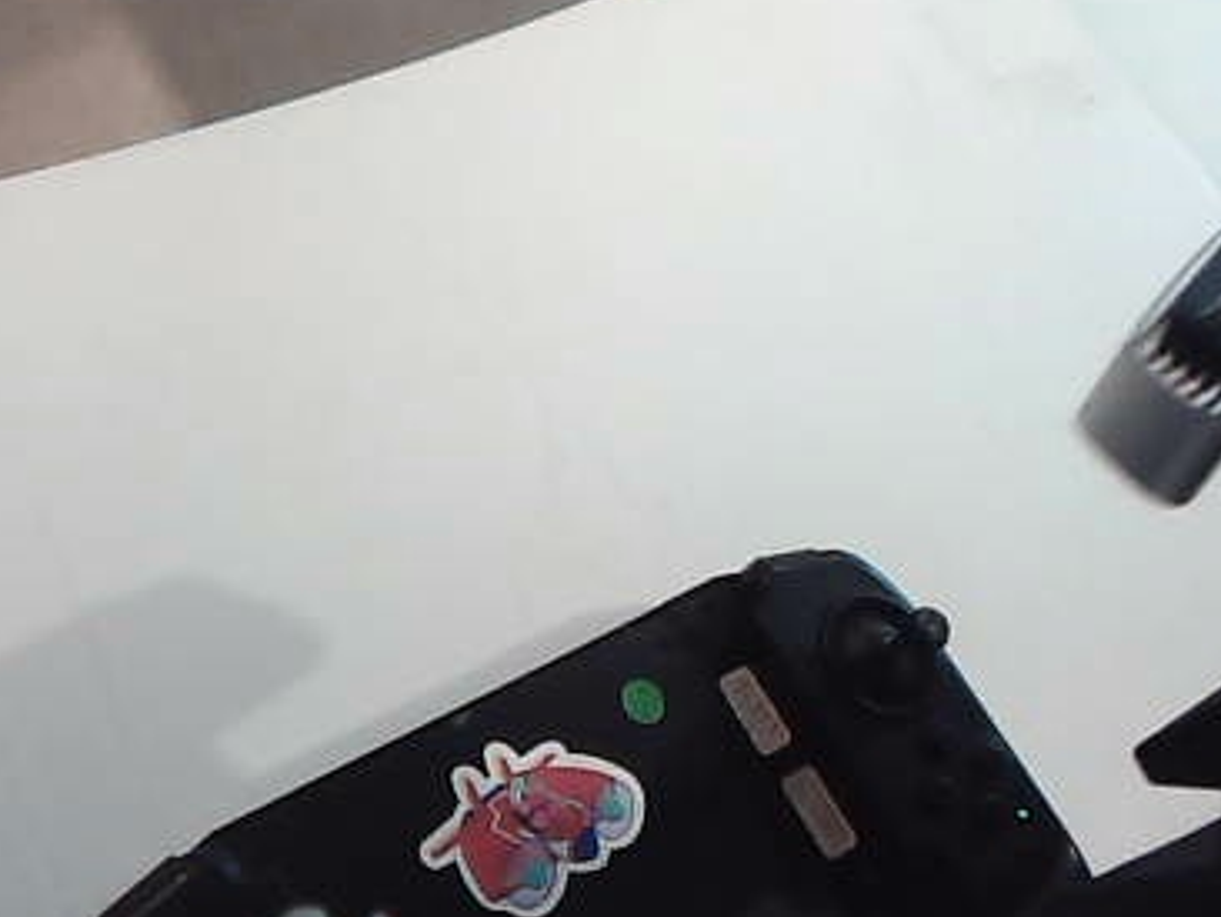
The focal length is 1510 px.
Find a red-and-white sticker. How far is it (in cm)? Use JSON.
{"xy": [538, 821], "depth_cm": 31.3}
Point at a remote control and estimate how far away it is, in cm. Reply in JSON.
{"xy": [588, 915], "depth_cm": 30.6}
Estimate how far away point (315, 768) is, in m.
0.335
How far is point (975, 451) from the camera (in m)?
0.454
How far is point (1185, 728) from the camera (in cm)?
29.9
